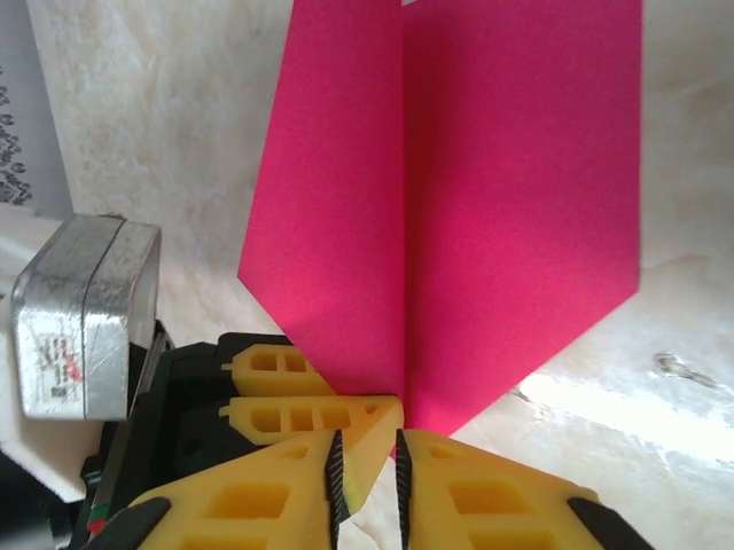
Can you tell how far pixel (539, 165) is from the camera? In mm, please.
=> Pixel (539, 165) lies at roughly 132 mm from the camera.
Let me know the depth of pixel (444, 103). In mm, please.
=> Along the camera's viewing axis, pixel (444, 103) is 147 mm out.
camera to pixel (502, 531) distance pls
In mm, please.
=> The distance between the lens and pixel (502, 531) is 57 mm.
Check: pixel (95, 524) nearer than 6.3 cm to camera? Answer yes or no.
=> no
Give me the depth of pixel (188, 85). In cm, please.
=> Along the camera's viewing axis, pixel (188, 85) is 28.3 cm out.
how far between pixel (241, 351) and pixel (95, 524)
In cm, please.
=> A string stretched from pixel (241, 351) to pixel (95, 524) would measure 6.7 cm.
